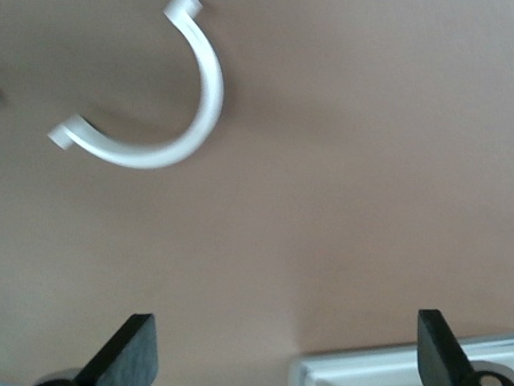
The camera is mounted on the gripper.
Question: Question for the scene: gripper goes 20 cm ahead in its facing direction — is the white curved strip still beyond it?
[A] Yes [B] No
Answer: A

Question: In gripper terms, how much left/right and up/down until the tool tip points at the white curved strip?
[A] right by 22 cm, up by 6 cm [B] left by 22 cm, down by 6 cm [C] right by 22 cm, down by 6 cm [D] left by 22 cm, up by 6 cm
Answer: D

